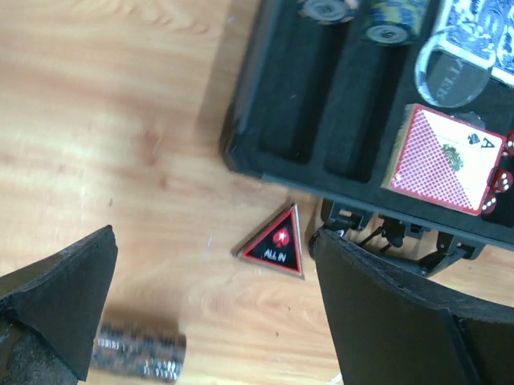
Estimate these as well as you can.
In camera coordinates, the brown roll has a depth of twenty-five centimetres.
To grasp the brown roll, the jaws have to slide left.
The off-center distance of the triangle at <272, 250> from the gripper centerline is five centimetres to the right.
